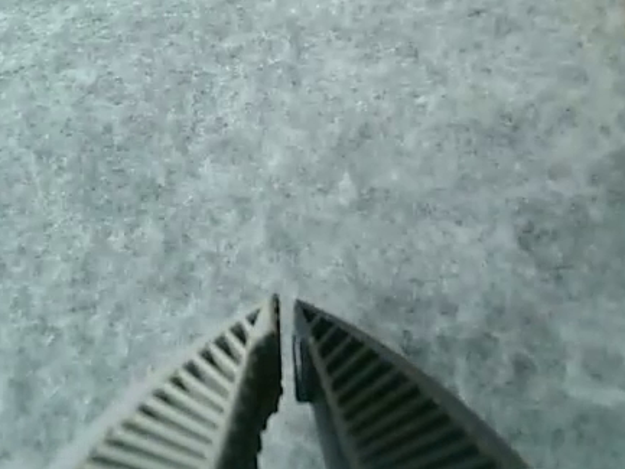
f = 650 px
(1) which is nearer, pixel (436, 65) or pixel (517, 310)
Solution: Pixel (517, 310).
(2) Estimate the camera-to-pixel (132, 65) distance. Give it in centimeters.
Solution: 20.3 centimeters.
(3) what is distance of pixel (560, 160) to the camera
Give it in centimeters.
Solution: 17.2 centimeters.
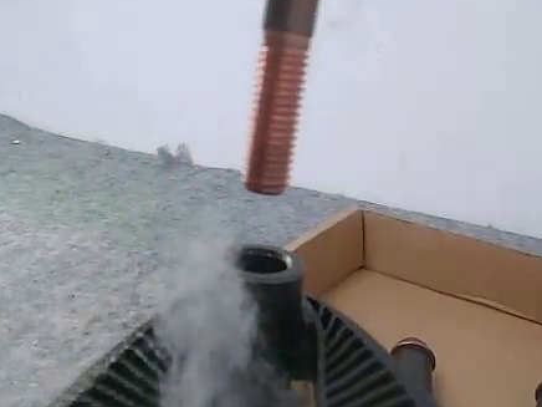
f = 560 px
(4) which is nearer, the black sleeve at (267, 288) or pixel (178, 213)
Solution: The black sleeve at (267, 288).
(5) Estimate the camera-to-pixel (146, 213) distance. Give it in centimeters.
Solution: 42.1 centimeters.
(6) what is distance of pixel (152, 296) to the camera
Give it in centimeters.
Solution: 31.4 centimeters.
